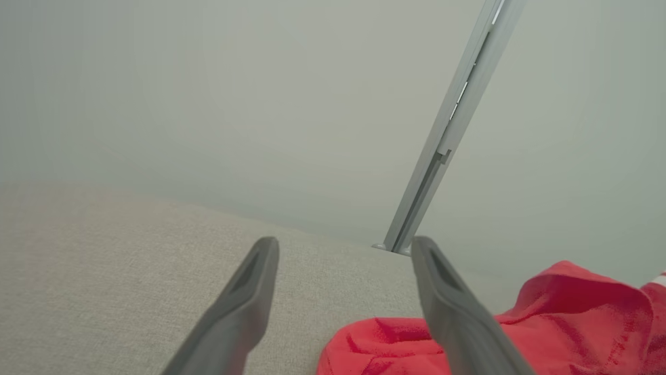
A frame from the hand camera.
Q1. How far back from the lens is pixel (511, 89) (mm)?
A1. about 698 mm

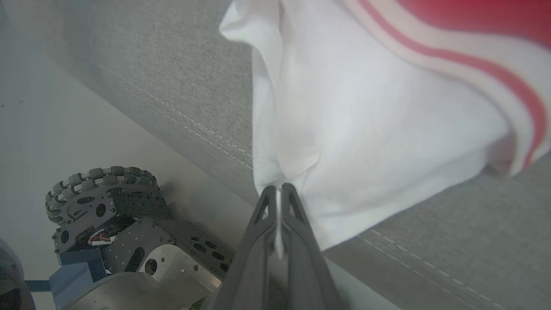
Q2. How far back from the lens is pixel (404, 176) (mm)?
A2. about 87 mm

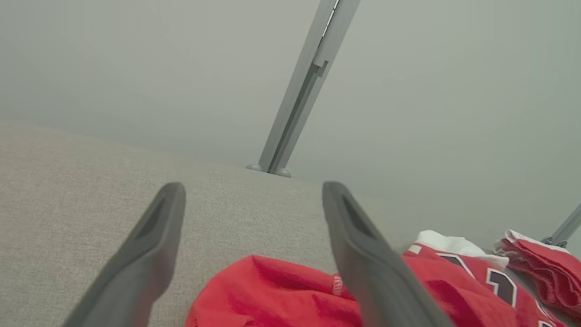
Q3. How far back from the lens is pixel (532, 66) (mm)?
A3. about 838 mm

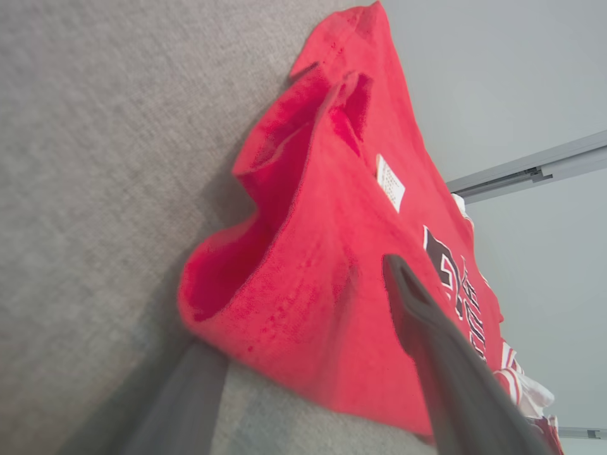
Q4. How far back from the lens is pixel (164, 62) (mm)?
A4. about 94 mm

